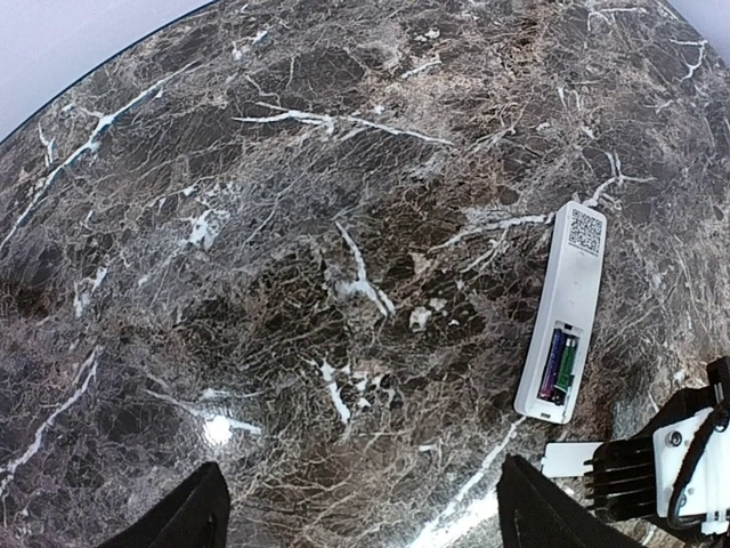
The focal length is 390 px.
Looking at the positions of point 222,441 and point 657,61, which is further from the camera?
point 657,61

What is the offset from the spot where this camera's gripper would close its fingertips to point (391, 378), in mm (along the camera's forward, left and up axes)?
(143, -20, -9)

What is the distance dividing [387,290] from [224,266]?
110 mm

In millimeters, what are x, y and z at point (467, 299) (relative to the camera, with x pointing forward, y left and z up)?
(248, -73, -16)

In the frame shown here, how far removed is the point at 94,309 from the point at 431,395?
0.247 m

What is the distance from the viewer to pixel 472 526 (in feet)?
0.691

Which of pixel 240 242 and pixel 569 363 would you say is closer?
pixel 569 363

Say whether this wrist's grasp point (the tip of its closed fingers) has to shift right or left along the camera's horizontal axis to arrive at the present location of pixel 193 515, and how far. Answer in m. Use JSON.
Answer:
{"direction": "left", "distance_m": 0.038}

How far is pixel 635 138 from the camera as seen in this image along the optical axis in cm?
28.3

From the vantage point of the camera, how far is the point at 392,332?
0.797 ft

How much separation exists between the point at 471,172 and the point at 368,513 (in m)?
0.242

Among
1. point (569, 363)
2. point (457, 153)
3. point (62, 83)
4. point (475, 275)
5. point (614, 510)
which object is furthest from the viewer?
point (62, 83)

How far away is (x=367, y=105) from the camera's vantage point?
11.22 inches

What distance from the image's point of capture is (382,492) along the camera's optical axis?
0.218 metres

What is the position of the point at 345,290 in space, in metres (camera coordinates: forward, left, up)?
(0.249, 0.007, -0.010)

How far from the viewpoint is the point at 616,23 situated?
32.7 cm

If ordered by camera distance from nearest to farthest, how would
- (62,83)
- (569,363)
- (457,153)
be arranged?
(569,363) → (457,153) → (62,83)

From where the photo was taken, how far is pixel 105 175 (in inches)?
10.74

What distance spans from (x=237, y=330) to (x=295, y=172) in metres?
0.116

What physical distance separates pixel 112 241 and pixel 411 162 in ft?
0.762

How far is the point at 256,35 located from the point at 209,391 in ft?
0.996

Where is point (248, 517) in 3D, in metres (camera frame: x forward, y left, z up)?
(0.213, 0.069, -0.156)

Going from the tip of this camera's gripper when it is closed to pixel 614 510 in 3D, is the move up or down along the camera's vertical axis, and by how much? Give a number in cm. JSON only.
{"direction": "down", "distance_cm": 3.4}

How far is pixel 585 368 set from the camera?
23.5 cm

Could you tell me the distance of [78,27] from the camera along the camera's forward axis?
274 millimetres

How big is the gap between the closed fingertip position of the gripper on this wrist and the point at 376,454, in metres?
0.144
